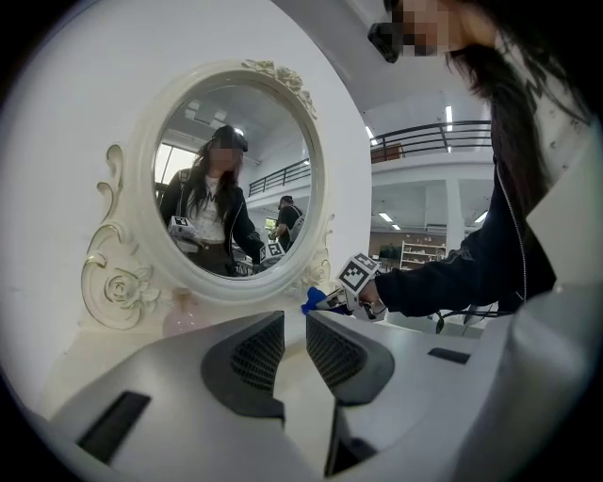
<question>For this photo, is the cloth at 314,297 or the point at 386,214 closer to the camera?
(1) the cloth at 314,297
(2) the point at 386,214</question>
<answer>1</answer>
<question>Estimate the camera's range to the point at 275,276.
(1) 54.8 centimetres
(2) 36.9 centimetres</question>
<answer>2</answer>
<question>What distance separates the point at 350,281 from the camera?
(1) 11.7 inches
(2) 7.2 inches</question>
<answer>1</answer>
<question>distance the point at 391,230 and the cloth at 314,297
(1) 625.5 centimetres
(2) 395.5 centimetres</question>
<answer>1</answer>
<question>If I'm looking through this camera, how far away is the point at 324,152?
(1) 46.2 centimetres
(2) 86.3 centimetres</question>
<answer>1</answer>
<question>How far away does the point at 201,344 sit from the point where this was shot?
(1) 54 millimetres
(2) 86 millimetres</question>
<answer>1</answer>
